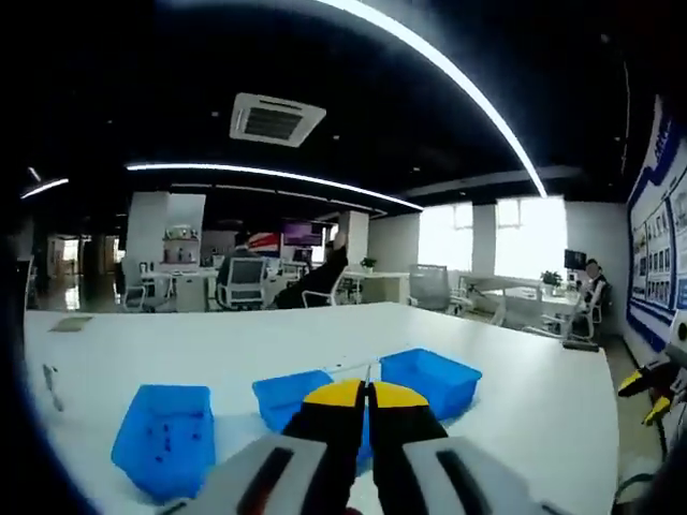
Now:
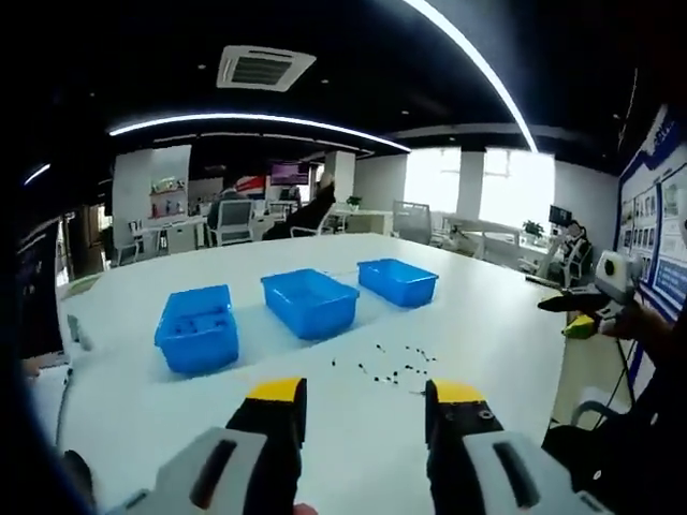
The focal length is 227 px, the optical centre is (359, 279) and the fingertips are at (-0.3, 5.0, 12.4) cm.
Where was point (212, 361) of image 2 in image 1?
[184, 490]
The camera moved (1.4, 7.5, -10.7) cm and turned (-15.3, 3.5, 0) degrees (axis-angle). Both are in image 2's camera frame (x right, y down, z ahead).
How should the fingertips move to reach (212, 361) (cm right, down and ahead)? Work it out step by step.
Same point in image 1: (184, 490)
Lens distortion: too large to triangulate
Estimated depth ~ 23.6 cm
Right of the camera ~ -19.3 cm
Down from the camera ~ 10.7 cm
Offset = (right, down, depth) - fingertips = (-19.3, 10.7, 23.6) - (-0.3, 5.0, 12.4) = (-19.0, 5.7, 11.2) cm
Would the fingertips close on that exact spot? no
